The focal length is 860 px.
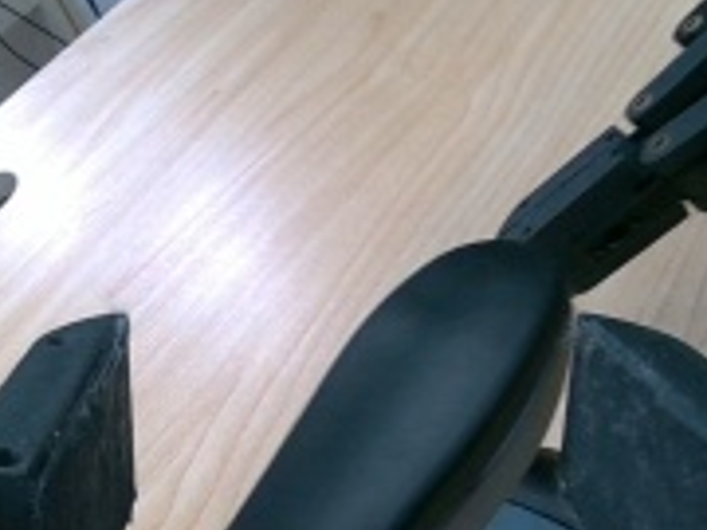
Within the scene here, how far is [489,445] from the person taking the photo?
5.47 inches

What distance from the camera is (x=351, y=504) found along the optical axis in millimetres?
134

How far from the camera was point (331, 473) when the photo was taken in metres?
0.138

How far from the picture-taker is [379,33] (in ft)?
1.477

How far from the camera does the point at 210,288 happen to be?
0.344 metres

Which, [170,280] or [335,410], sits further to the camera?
[170,280]

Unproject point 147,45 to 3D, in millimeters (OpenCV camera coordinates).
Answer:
(-133, -140, 544)

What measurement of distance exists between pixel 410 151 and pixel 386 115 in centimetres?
3.2

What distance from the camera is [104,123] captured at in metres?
0.483

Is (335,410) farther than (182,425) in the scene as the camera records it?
No

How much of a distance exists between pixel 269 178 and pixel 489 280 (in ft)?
0.800

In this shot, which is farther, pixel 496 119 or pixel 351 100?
pixel 351 100

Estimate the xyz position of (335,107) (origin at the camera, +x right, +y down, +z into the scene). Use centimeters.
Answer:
(-1.0, -7.4, 41.1)

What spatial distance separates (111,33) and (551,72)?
331 mm

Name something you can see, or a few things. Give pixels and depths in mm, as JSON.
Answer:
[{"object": "long black plastic stapler", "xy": [371, 465], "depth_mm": 137}]

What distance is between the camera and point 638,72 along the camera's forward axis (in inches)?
14.05

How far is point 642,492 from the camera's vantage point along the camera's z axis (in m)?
0.088

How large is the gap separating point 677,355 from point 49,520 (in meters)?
0.065
